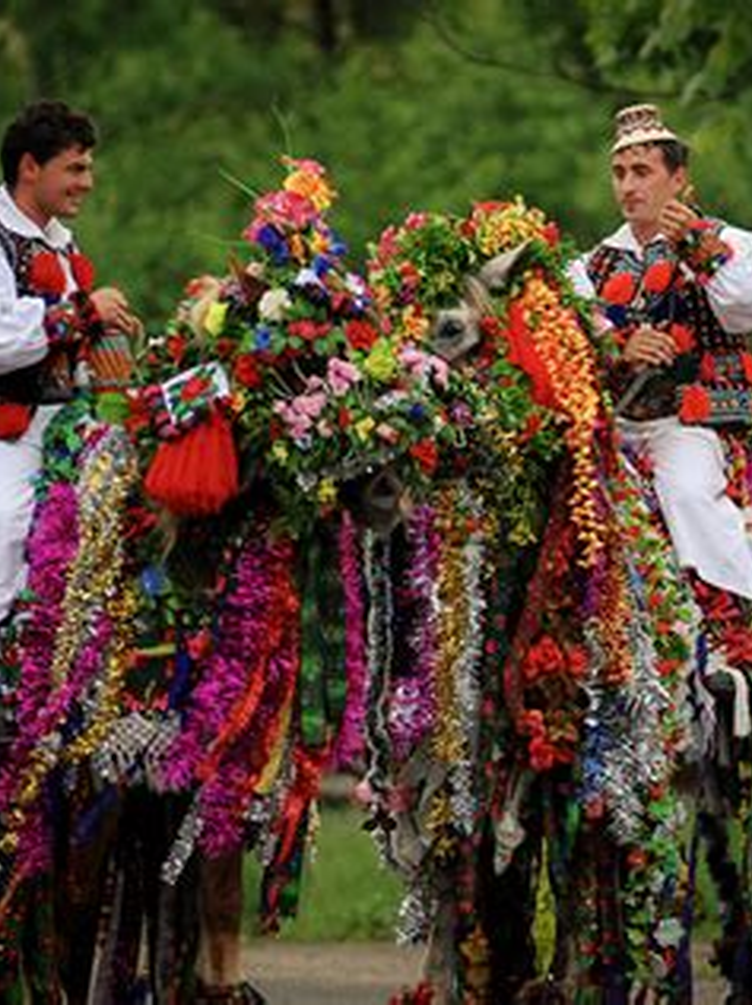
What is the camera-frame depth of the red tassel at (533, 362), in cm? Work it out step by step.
Opposite edges: (509, 306), (554, 408)
Actual span parallel to the image plane ≈ 31.7 cm
Span in pixels = sqrt((554 - 509)^2 + (408 - 306)^2) = 111 px
Focal length ≈ 6640 px
Distance = focal length * actual span / span in pixels = 6640 * 31.7 / 111 = 1896.3 cm
